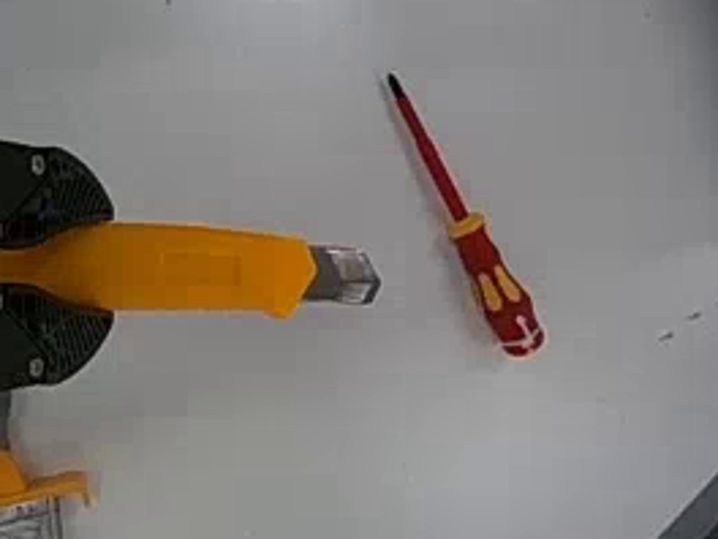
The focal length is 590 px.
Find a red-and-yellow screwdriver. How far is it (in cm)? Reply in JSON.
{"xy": [504, 298], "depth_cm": 37.4}
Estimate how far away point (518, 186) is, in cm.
41.4
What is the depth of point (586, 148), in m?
0.441
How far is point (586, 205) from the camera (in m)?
0.441
